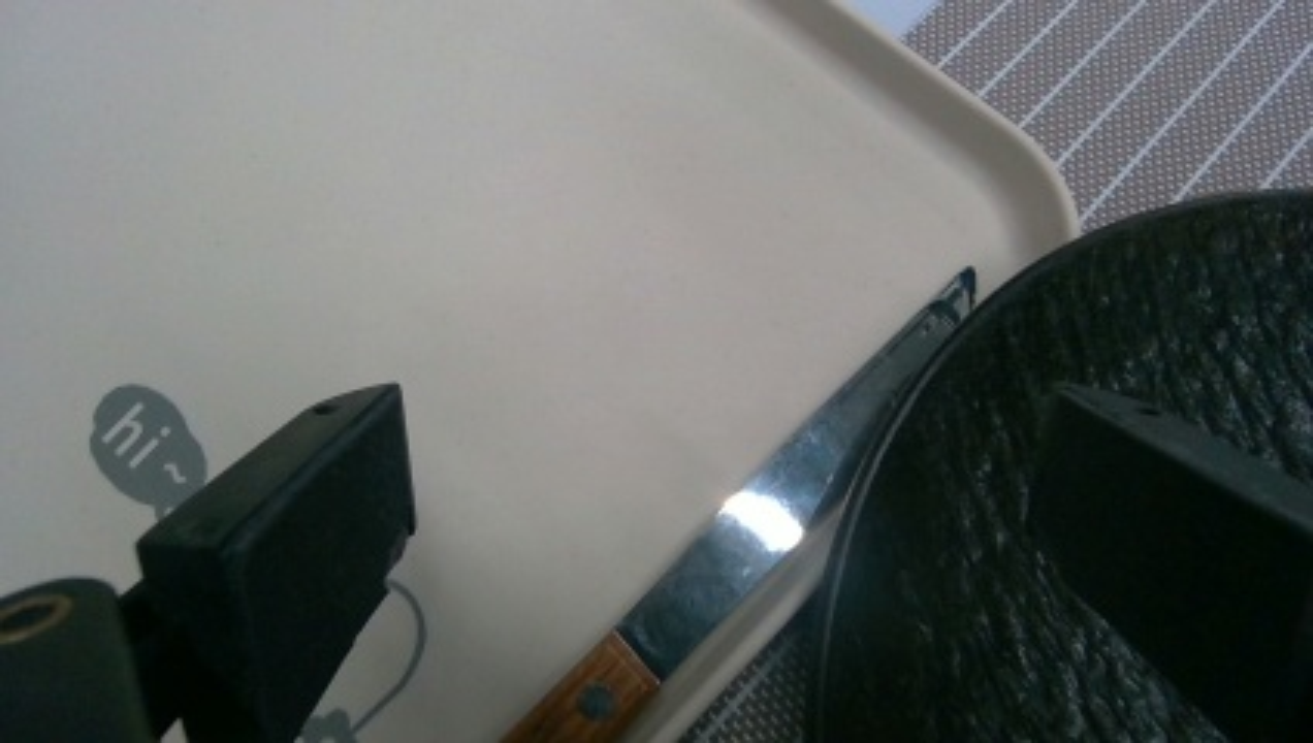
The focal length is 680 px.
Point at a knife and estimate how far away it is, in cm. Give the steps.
Position in the image: (794, 487)
Edge pixels: (730, 498), (788, 553)
Size in pixels = sqrt((788 - 730)**2 + (553 - 498)**2) = 80 px
Physical size ~ 1.6 cm
Depth = focal length * physical size / size in pixels = 680 * 1.6 / 80 = 13.6 cm
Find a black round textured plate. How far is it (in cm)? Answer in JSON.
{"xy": [1159, 317], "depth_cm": 13.0}
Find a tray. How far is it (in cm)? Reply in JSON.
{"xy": [596, 215], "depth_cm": 15.8}
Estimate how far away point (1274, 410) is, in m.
0.13
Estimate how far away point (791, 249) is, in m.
0.15
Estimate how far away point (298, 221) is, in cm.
15.9
